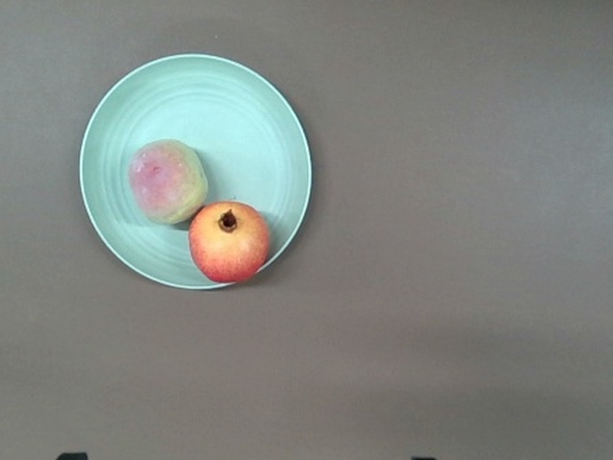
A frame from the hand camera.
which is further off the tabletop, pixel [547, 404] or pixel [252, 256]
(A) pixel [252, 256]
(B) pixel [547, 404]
(A) pixel [252, 256]
